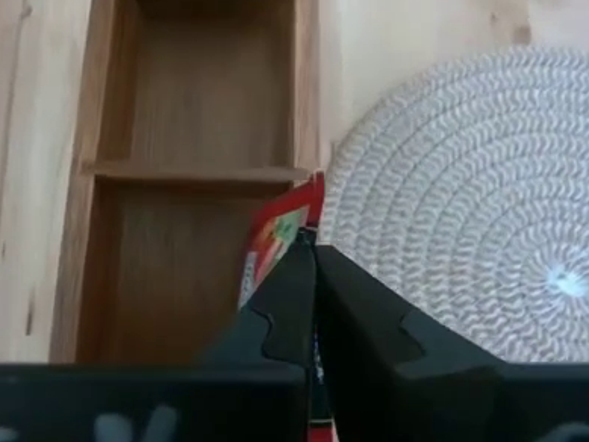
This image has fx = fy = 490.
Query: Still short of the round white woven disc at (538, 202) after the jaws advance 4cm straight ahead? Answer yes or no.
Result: Yes.
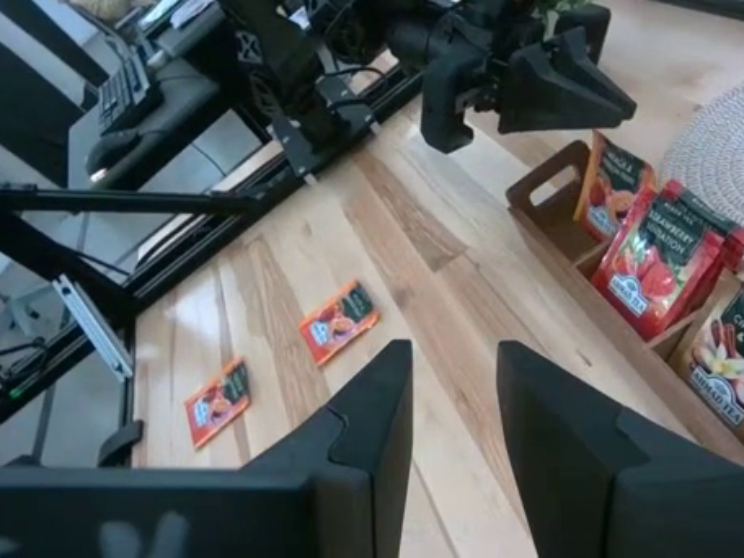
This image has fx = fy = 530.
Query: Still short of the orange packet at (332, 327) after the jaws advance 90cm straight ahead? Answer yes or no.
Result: No.
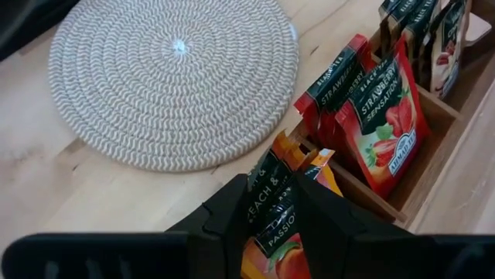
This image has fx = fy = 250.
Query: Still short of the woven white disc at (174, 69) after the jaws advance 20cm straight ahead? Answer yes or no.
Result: No.
